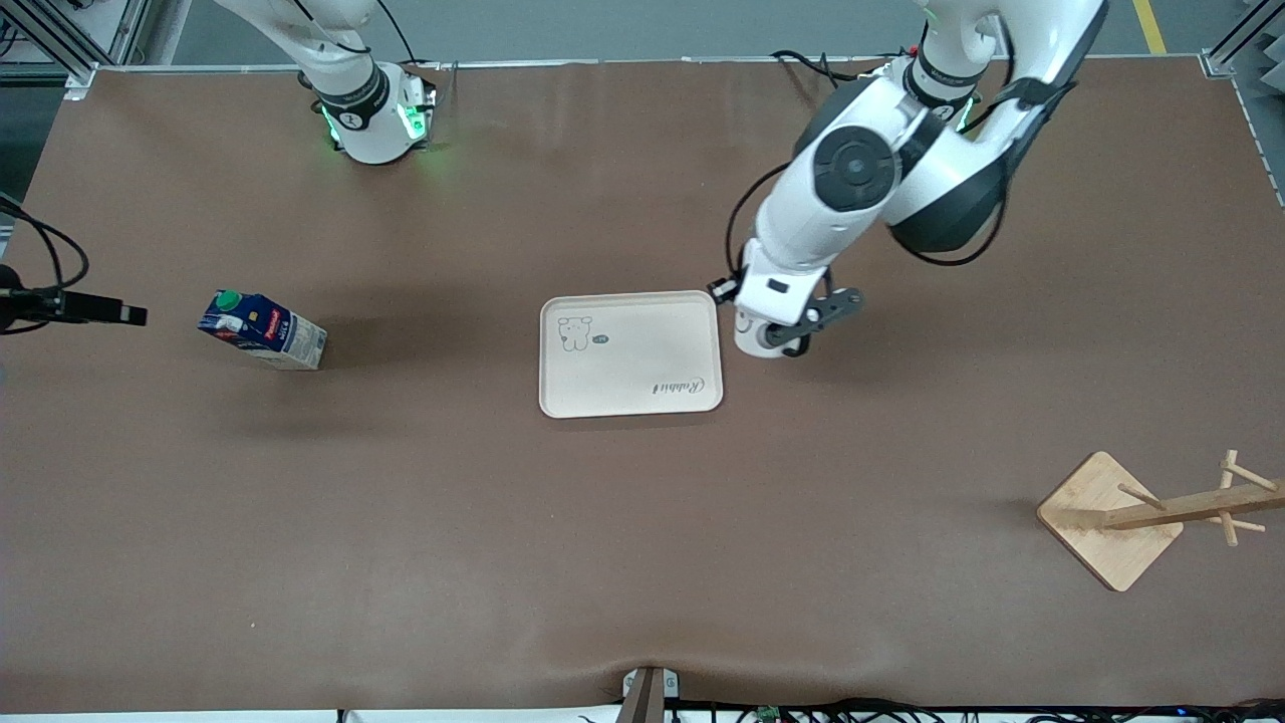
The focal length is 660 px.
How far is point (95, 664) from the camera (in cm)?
97.8
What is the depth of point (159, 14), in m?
2.480
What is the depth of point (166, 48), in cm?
243.9
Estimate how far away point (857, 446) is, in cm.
107.3
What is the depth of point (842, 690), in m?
0.940
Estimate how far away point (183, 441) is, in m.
1.099
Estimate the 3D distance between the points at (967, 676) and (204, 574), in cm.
115.5
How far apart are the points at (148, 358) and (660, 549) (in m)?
0.945
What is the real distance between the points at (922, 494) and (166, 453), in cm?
123.1
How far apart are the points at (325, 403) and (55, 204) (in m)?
0.711
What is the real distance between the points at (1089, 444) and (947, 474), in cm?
24.1
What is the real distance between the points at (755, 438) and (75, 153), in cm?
143.1
